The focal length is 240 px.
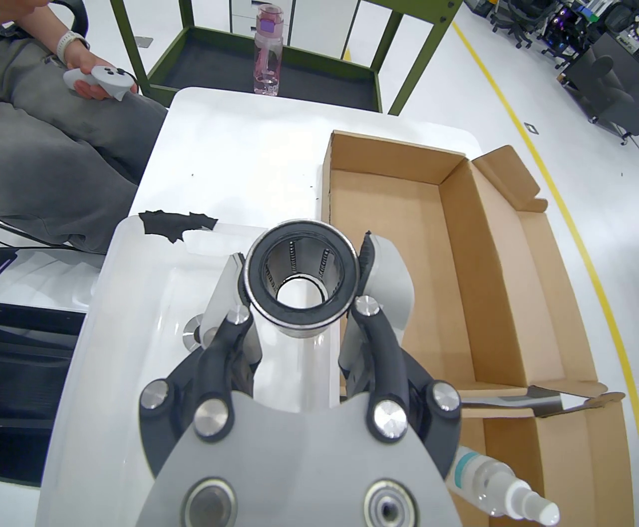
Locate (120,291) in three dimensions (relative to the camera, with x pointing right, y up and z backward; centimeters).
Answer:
(-17.0, -3.2, -20.6)

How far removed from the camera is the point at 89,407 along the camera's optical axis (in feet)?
0.568

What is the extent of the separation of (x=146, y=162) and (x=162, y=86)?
295 mm

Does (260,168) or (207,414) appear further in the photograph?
(260,168)

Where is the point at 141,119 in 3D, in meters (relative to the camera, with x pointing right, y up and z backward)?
(-0.373, 0.298, -0.501)

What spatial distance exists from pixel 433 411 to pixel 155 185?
40.0 cm

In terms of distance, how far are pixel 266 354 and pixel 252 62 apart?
90.7 centimetres

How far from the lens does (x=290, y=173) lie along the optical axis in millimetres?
375

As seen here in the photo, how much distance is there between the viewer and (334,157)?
36.6 cm

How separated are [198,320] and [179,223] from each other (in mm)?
92

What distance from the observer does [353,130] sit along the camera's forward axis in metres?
0.432

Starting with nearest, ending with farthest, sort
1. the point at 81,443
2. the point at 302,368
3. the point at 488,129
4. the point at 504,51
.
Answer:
the point at 81,443
the point at 302,368
the point at 488,129
the point at 504,51

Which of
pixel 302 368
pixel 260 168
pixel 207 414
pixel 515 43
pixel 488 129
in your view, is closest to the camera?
pixel 207 414

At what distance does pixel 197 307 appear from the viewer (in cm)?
28.0

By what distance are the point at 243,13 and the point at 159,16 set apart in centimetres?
75.1

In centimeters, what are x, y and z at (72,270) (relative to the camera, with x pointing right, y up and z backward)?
(-51.8, -3.1, -49.1)

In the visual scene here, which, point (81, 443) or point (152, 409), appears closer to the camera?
point (152, 409)

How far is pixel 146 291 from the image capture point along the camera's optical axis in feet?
0.896

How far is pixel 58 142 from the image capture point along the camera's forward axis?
0.379 m

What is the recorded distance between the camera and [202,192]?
1.119 ft

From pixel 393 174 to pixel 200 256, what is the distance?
318 millimetres

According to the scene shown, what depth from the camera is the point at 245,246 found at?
0.803 ft

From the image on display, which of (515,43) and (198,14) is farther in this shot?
(515,43)
